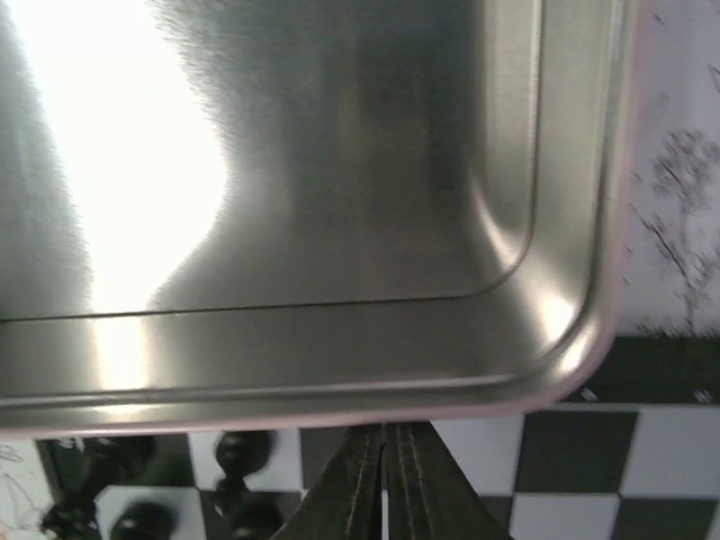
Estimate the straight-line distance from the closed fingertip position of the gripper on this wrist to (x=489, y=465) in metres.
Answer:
0.059

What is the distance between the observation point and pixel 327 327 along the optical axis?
0.425 ft

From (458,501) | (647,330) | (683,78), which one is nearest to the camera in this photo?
(458,501)

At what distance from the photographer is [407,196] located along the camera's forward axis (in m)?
0.128

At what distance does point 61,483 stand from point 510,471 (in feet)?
0.446

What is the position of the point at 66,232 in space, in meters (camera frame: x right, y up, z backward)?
(-0.081, 0.010, -0.137)

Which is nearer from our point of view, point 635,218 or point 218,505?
point 635,218

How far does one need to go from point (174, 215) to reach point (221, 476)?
0.253 feet

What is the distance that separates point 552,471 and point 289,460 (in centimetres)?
7.8

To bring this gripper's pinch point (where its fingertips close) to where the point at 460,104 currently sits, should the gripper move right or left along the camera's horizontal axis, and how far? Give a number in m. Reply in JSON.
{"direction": "right", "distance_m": 0.018}

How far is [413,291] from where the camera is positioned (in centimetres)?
13.7

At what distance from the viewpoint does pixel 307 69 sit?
0.387 ft

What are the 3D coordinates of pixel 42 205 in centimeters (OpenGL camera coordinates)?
(-8.6, 1.8, -13.5)

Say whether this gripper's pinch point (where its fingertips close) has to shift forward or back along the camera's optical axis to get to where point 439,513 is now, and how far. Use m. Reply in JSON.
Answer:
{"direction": "back", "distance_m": 0.037}

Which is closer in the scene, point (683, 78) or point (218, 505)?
point (683, 78)

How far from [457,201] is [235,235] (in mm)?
61

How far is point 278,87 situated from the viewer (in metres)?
0.120

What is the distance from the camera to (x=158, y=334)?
0.131m

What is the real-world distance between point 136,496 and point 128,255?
0.074m

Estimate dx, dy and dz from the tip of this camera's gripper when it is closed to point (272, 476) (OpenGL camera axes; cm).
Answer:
(-3.3, -2.7, -4.9)

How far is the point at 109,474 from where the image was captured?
0.433ft

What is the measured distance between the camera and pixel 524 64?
0.376 feet

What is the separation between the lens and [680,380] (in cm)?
12.6

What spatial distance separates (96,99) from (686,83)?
146 millimetres

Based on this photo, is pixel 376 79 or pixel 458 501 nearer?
pixel 458 501

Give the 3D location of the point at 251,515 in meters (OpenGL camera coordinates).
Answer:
(-0.033, -0.076, -0.149)

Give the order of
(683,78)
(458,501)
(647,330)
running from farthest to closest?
(647,330) > (683,78) > (458,501)
